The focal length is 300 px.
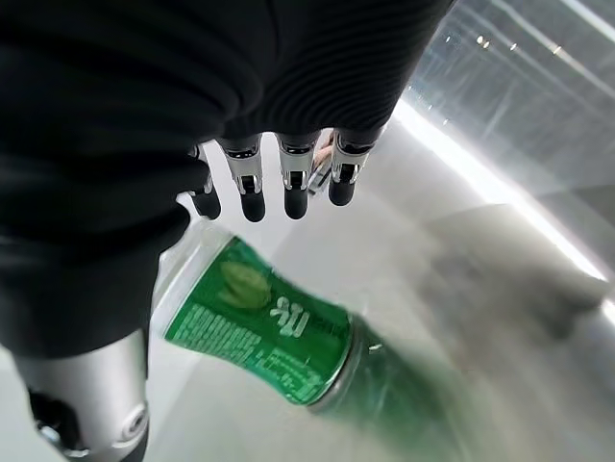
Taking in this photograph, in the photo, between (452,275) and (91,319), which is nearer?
(91,319)

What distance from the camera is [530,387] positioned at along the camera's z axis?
0.108 m

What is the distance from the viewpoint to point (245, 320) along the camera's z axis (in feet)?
0.277

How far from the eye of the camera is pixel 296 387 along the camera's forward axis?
101 mm

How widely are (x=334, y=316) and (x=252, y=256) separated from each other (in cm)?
3.8

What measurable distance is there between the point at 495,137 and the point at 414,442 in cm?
17.4

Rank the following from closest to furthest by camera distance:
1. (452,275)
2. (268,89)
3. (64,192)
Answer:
(64,192) < (268,89) < (452,275)

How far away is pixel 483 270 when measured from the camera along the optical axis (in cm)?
14.2

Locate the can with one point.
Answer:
[259,333]

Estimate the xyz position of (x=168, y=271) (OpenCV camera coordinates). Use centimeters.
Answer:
(-3.1, 0.6, 7.5)

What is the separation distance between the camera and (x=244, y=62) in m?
0.050

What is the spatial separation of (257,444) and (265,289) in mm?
125

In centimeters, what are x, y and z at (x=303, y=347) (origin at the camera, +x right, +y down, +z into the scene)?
(0.3, 3.3, 9.8)

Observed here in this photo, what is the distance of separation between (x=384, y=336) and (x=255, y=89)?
0.133m

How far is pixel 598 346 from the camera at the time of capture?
10.2cm

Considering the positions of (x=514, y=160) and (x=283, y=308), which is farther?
(x=514, y=160)

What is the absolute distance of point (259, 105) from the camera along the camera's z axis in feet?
0.231

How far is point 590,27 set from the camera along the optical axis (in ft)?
0.525
